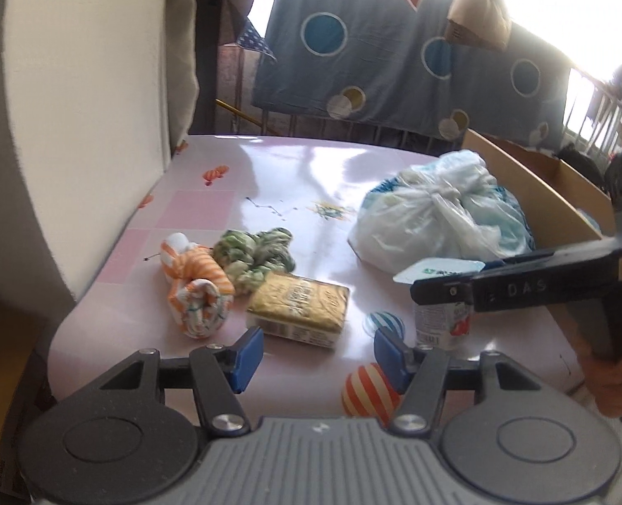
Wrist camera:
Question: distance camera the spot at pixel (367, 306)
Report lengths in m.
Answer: It's roughly 0.294 m from the lens.

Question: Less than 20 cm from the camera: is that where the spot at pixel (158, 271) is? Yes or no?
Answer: No.

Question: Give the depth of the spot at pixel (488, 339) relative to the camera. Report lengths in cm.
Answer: Looks like 27.3 cm.

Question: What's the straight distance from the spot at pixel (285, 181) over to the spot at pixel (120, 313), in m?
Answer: That's roughly 0.328 m.

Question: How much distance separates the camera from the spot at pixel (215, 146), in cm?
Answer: I'd say 57.4 cm.

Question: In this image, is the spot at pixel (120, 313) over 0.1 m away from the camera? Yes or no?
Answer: Yes.

